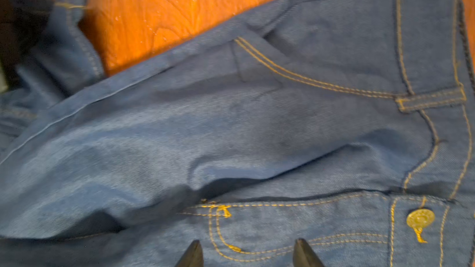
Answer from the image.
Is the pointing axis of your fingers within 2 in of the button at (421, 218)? No
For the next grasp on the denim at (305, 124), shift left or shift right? right
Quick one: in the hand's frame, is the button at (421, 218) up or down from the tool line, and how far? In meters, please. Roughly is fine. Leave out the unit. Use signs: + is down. 0.04
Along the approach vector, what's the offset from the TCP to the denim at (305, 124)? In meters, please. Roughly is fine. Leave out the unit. 0.09
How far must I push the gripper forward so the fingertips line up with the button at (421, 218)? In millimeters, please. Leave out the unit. 55
